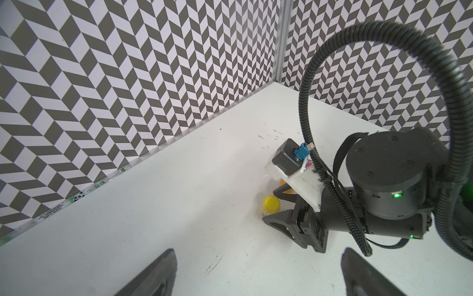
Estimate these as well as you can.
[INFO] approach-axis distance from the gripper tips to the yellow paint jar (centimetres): 17.8
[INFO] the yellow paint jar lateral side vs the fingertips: right
